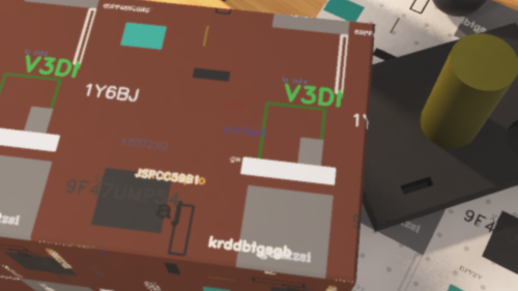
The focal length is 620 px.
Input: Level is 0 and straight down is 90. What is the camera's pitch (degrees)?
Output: Roughly 63°
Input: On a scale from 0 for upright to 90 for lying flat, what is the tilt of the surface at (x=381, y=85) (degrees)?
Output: Roughly 90°
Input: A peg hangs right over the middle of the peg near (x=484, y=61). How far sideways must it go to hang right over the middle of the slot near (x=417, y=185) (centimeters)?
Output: Roughly 5 cm
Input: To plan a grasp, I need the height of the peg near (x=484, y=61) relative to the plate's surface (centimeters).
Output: Roughly 7 cm
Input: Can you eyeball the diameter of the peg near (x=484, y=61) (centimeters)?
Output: Roughly 4 cm
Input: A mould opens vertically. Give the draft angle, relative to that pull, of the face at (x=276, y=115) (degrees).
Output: Roughly 90°
